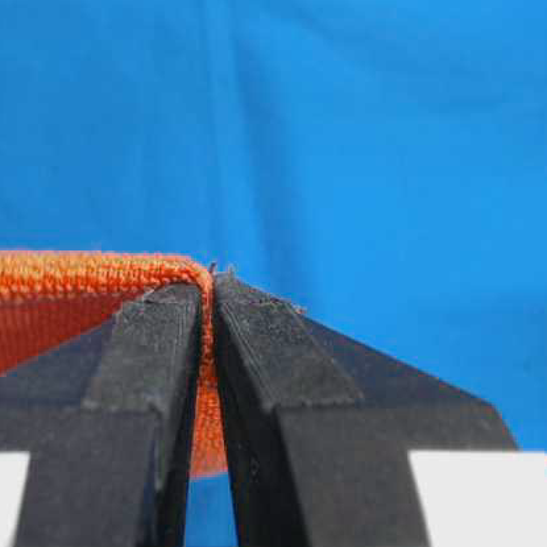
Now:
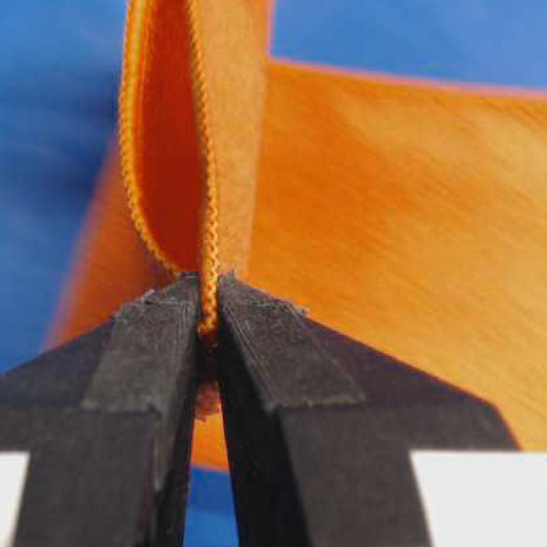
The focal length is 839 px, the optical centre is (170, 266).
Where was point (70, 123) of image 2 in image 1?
out of view
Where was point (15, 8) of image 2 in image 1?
out of view
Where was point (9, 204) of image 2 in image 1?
out of view
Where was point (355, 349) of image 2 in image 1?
on the gripper
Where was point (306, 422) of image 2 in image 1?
on the gripper
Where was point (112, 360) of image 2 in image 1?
on the gripper
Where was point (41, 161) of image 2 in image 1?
out of view
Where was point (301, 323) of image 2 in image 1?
on the gripper
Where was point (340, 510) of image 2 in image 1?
on the gripper
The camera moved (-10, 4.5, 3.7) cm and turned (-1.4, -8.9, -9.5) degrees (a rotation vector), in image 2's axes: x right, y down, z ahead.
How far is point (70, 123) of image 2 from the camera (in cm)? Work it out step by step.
Same point in image 1: out of view, so can't triangulate
Depth: about 28.7 cm
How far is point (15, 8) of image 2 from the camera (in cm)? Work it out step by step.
Same point in image 1: out of view, so can't triangulate
Depth: about 30.8 cm
